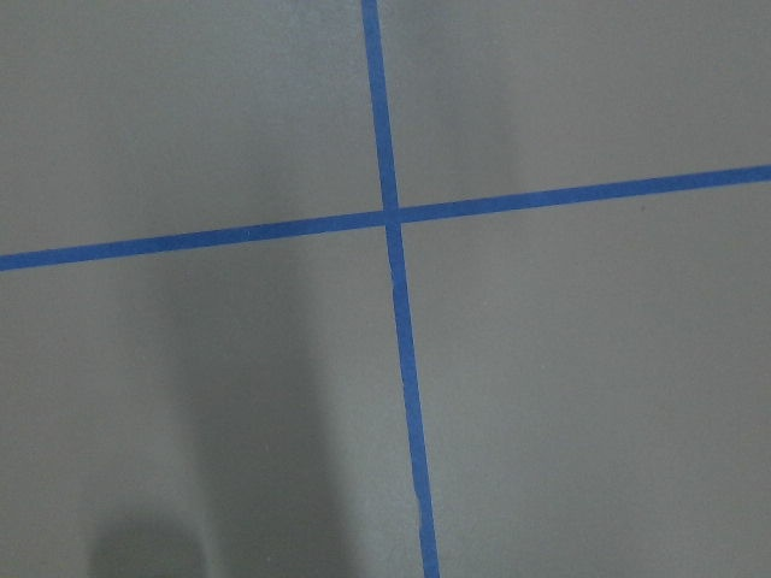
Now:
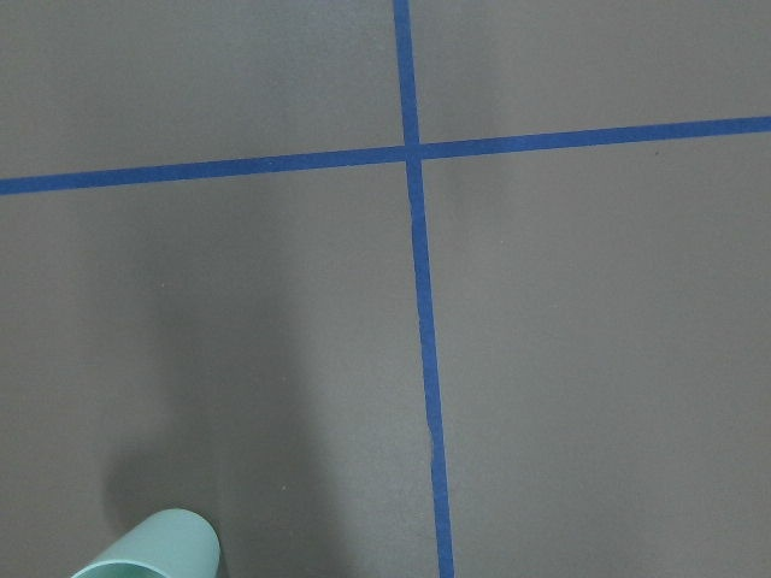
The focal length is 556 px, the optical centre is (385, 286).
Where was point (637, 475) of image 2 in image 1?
[635, 541]
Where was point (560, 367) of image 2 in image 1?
[550, 430]
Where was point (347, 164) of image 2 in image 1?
[327, 230]
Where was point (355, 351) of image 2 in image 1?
[340, 417]
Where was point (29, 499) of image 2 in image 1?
[19, 570]
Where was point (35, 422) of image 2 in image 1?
[24, 493]
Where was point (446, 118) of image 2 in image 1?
[424, 182]
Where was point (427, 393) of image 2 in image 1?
[413, 459]
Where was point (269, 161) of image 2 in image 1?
[249, 230]
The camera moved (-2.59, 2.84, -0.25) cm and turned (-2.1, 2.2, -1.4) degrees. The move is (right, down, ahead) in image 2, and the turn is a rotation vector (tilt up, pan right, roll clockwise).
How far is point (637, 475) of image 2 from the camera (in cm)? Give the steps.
In image 1: (635, 541)
Lens distortion: small
Corrected for the turn = (635, 541) rotated by (2.1, -2.2, 1.4) degrees = (600, 518)
Shift in y = 518 − 475 = 43 px
Pixels from centre = 518 − 286 = 232 px
Depth = (focal length × move down − pixels from centre × move ahead) / shift = (556 × 2.84 − 232 × (-0.25)) / 43 = (1579.04 − (-58)) / 43 = 1637.04 / 43 = 38.1 cm
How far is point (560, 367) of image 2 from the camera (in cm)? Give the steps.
In image 1: (550, 430)
Lens distortion: small
Corrected for the turn = (550, 430) rotated by (2.1, -2.2, 1.4) degrees = (522, 411)
Shift in y = 411 − 367 = 44 px
Pixels from centre = 411 − 286 = 125 px
Depth = (focal length × move down − pixels from centre × move ahead) / shift = (556 × 2.84 − 125 × (-0.25)) / 44 = (1579.04 − (-31.25)) / 44 = 1610.29 / 44 = 36.6 cm
